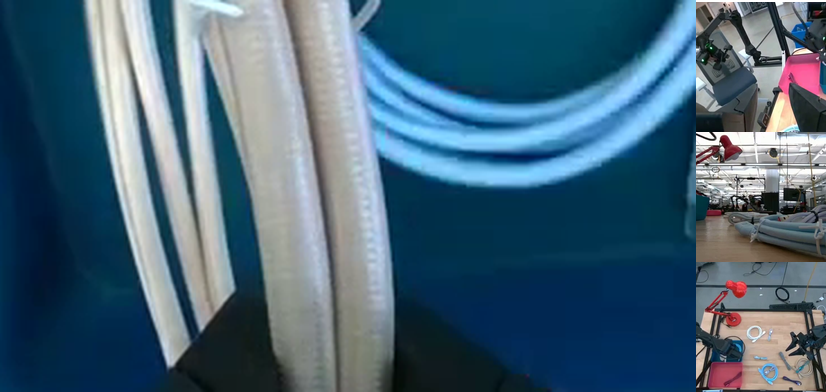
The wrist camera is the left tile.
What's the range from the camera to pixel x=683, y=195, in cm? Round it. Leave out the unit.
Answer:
24
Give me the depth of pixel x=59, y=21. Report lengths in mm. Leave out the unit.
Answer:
242
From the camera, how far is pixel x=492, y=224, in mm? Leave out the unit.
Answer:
250
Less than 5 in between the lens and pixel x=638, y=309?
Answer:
no
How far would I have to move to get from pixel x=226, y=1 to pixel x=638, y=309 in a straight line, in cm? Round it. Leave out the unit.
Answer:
18
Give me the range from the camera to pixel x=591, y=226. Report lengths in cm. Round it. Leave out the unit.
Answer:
24
